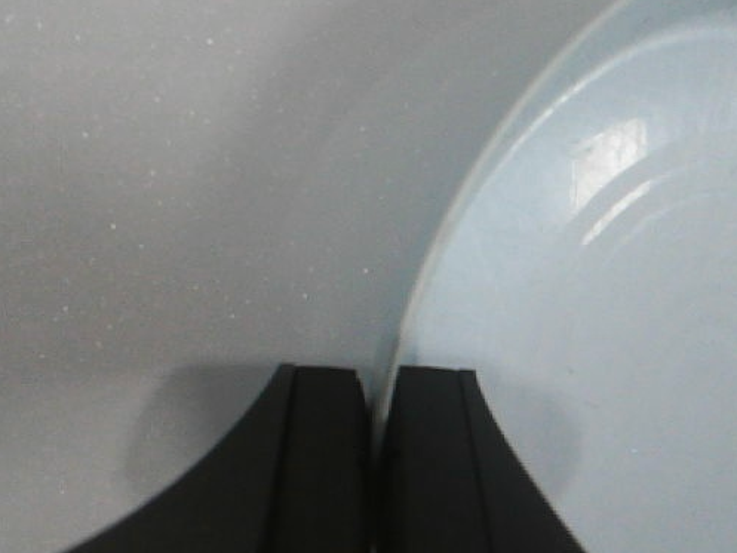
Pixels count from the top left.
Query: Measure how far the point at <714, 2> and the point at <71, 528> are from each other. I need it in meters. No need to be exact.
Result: 0.16 meters
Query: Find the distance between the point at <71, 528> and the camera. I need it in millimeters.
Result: 142 millimeters
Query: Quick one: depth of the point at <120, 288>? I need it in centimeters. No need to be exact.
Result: 13 centimeters
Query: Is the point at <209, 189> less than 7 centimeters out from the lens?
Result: no
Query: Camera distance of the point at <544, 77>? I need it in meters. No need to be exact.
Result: 0.14 meters
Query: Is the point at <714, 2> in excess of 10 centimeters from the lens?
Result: yes
